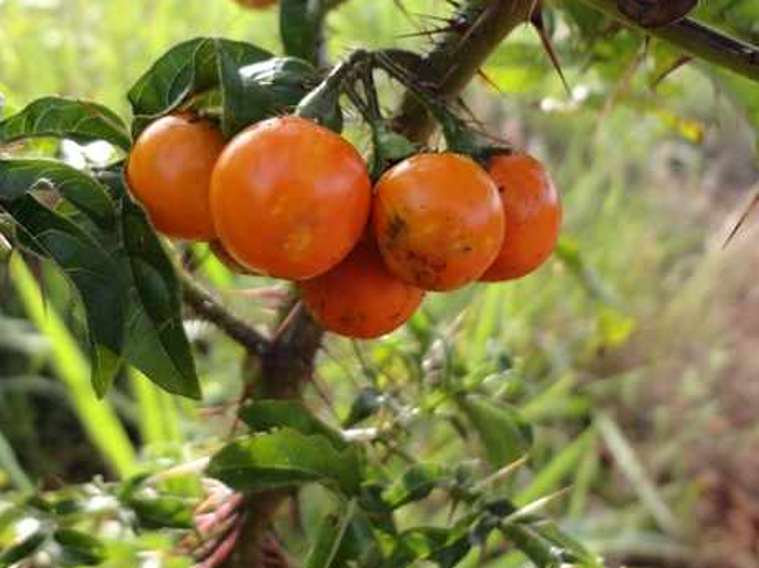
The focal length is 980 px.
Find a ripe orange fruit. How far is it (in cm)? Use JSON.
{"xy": [288, 198], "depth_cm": 10.7}
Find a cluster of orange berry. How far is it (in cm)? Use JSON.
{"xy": [343, 214], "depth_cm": 11.2}
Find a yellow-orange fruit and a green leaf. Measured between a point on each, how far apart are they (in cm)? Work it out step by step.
Yellow-orange fruit: pixel (437, 221), depth: about 11.0 cm
Green leaf: pixel (155, 308), depth: about 12.3 cm
Gap in the image plane: about 3.6 cm
Depth gap = 12.3 - 11.0 = 1.3 cm
Distance = sqrt(gap in the image plane^2 + depth gap^2) = sqrt(3.6^2 + 1.3^2) = 3.8 cm
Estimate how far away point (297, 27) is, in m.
0.157
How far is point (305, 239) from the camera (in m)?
0.110
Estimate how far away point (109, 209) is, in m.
0.122
